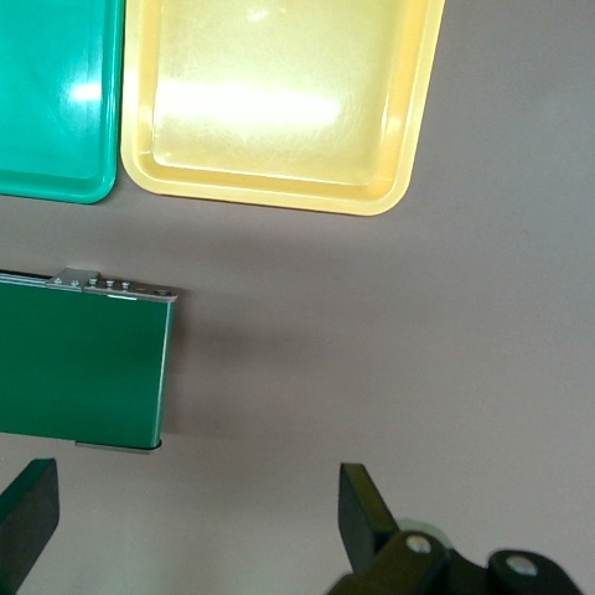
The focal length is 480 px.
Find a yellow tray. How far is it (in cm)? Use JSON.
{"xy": [263, 102], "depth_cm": 44.5}
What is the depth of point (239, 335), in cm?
50.8
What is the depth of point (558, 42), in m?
0.435
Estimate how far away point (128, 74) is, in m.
0.414
